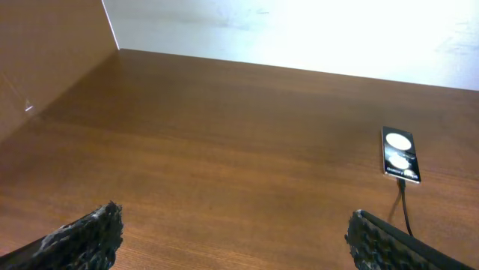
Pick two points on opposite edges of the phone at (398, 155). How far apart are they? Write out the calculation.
Real size ~ 7.9 cm
Opposite edges: (383, 156), (416, 154)
Size in pixels = sqrt((416 - 383)**2 + (156 - 154)**2) = 33 px
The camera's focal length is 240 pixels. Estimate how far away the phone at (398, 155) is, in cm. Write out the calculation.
Distance from the camera = focal length * real size / size in pixels = 240 * 7.9 / 33 = 57.5 cm
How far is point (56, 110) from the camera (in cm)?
61.5
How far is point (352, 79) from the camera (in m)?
0.813
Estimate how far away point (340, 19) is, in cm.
71.9
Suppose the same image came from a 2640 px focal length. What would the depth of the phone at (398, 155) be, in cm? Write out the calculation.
Distance from the camera = focal length * real size / size in pixels = 2640 * 7.9 / 33 = 632.0 cm
